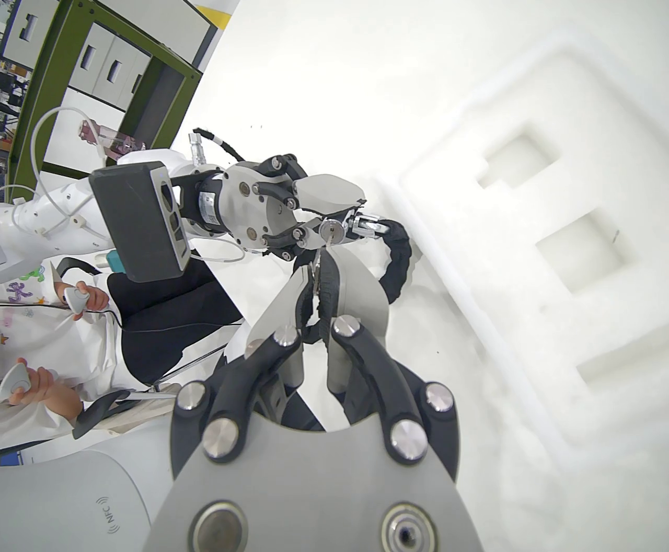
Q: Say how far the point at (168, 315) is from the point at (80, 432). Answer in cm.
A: ~39.5 centimetres
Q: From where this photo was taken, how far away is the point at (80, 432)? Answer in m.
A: ~0.642 metres
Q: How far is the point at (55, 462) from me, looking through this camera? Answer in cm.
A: ~25.3 centimetres
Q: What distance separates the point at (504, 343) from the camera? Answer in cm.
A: ~19.2 centimetres
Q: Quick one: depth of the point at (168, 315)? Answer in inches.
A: ~28.1 inches
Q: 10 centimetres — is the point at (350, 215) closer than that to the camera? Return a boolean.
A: false
